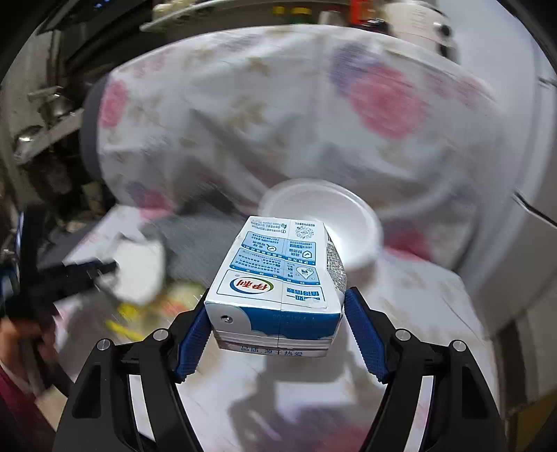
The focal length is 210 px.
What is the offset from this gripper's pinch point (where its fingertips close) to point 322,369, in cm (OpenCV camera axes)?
(4.2, 9.8, 5.6)

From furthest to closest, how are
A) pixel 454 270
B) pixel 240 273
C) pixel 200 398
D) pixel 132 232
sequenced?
pixel 132 232
pixel 454 270
pixel 200 398
pixel 240 273

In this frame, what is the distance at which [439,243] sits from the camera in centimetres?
29.8

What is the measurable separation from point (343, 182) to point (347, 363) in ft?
0.769

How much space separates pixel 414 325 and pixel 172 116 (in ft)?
1.465

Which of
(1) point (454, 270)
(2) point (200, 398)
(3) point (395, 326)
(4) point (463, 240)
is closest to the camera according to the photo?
(2) point (200, 398)

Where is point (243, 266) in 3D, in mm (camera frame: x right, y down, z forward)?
(-20, 16, 113)

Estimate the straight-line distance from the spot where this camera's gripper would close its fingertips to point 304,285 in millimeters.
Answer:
31

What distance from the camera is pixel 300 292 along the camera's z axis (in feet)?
0.322

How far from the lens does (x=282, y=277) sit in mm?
108

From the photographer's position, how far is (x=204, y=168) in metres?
0.307

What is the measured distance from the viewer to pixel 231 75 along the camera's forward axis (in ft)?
0.749

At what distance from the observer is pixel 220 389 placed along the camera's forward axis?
6.33 inches

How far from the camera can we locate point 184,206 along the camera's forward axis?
34.6 cm

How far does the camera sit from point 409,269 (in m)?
0.293

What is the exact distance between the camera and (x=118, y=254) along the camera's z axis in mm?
248

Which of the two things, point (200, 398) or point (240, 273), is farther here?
point (200, 398)

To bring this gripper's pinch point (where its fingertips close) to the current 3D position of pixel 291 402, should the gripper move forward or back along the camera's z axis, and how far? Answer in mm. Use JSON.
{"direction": "forward", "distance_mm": 27}

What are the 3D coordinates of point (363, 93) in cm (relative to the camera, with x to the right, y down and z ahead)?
(11.0, -19.2, 22.4)

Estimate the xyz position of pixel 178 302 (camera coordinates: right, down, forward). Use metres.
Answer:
(-0.106, 0.068, 0.199)

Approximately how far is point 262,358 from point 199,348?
13.5cm

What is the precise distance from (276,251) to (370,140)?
0.219m

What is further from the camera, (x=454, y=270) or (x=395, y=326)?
(x=454, y=270)

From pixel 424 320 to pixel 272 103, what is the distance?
35.0cm

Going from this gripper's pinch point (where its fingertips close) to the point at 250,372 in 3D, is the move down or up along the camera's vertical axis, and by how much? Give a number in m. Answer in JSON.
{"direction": "down", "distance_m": 0.096}

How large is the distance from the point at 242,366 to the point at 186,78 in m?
0.384

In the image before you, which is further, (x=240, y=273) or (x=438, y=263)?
(x=438, y=263)
